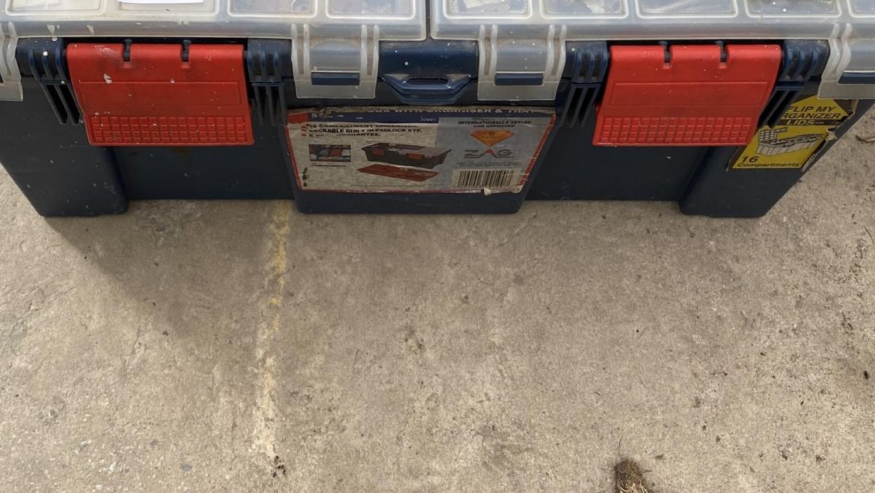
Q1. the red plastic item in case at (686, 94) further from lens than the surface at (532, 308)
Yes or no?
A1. No.

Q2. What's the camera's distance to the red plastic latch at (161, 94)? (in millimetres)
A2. Roughly 573mm.

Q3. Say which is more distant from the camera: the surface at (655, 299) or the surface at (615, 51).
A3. The surface at (655, 299) is the more distant one.

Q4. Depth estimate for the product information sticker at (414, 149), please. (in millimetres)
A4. Approximately 652mm.

